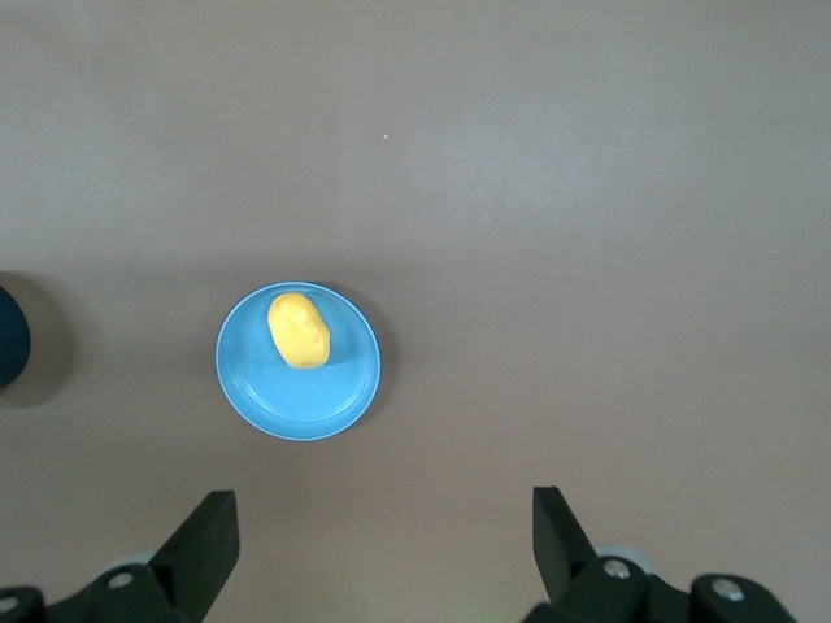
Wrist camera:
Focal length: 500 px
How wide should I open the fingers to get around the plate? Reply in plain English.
My estimate is 19.8 centimetres.
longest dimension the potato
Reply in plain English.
Looks like 9.3 centimetres.
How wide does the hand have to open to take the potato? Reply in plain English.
Around 6.0 centimetres across.
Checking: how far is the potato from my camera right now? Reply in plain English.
I'd say 55.9 centimetres.
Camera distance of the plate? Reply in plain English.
That's 62.4 centimetres.
